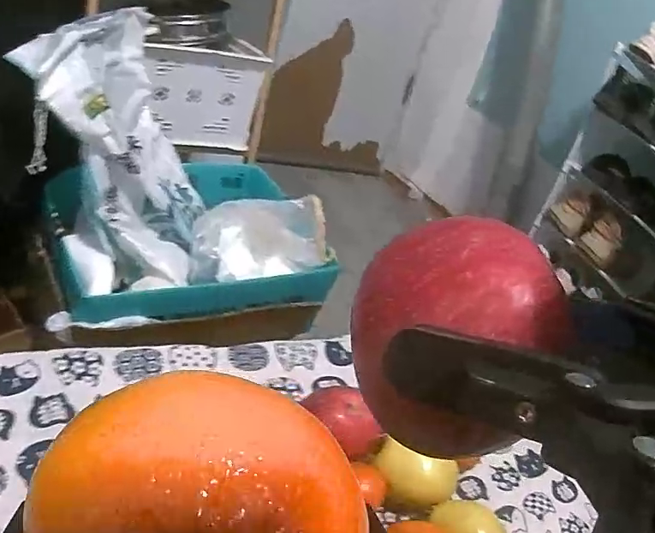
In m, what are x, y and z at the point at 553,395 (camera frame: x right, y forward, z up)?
(0.046, 0.097, -0.023)

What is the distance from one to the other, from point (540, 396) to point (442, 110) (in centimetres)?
194.5

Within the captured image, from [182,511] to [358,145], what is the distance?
79.82 inches

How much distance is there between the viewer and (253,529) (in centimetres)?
6.9

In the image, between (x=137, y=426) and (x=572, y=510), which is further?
(x=572, y=510)

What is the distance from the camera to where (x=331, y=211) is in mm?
1705

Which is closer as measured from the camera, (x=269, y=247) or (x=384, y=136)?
(x=269, y=247)

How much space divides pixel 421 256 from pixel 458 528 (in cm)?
30.5

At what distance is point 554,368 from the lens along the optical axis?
102 millimetres

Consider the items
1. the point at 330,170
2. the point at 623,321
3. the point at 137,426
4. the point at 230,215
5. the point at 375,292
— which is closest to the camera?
the point at 137,426

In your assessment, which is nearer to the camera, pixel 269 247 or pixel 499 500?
pixel 499 500

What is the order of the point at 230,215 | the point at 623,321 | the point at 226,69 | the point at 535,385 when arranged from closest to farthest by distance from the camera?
the point at 535,385
the point at 623,321
the point at 230,215
the point at 226,69

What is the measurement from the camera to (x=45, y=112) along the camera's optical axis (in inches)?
18.28

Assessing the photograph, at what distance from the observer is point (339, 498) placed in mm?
82

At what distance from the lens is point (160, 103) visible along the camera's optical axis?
74.0 cm

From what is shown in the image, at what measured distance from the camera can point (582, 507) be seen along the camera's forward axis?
48.3 centimetres

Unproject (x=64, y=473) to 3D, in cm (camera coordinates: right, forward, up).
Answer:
(-4.1, 7.0, -3.2)

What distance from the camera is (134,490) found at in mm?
68

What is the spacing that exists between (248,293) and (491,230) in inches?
19.41

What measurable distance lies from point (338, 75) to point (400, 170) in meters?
0.469

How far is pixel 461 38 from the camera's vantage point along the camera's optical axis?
1771 millimetres

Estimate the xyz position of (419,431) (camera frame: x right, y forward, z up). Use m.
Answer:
(0.025, 0.132, -0.041)
